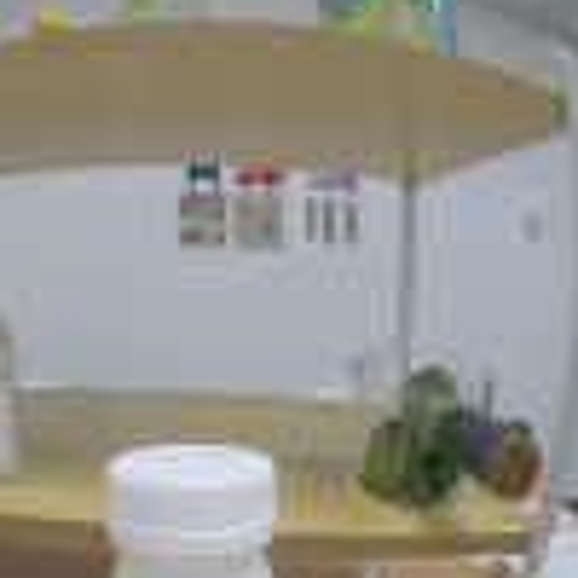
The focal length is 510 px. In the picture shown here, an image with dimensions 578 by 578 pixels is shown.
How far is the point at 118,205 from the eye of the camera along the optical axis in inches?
75.96

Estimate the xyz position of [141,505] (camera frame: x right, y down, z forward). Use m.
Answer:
(-0.026, 0.039, 0.083)

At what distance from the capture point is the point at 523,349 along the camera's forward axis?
2155 mm

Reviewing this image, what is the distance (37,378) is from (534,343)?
2.22 metres

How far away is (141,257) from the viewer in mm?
1944

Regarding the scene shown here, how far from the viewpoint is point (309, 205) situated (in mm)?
2021

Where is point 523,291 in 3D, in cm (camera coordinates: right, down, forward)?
(107.6, -5.4, 214.7)

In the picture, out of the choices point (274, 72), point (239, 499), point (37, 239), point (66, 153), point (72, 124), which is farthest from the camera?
point (37, 239)

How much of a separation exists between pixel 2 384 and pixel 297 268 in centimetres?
186.3

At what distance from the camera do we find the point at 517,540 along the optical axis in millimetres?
167

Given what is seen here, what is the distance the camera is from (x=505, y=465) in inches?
4.96

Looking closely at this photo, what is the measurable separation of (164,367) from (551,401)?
182.3 centimetres

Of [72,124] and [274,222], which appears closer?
[72,124]

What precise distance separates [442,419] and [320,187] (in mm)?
1913

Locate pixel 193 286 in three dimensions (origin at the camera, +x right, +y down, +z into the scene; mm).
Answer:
(-369, -16, 1972)

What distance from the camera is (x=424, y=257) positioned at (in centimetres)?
208.2

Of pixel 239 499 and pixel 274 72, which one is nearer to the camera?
pixel 239 499

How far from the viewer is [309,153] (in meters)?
0.30

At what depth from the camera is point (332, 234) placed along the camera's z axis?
80.10 inches

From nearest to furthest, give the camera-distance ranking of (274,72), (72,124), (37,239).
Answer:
(274,72) → (72,124) → (37,239)

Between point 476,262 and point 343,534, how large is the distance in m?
2.13

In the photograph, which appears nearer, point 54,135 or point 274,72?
point 274,72

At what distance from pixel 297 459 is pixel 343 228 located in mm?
1856
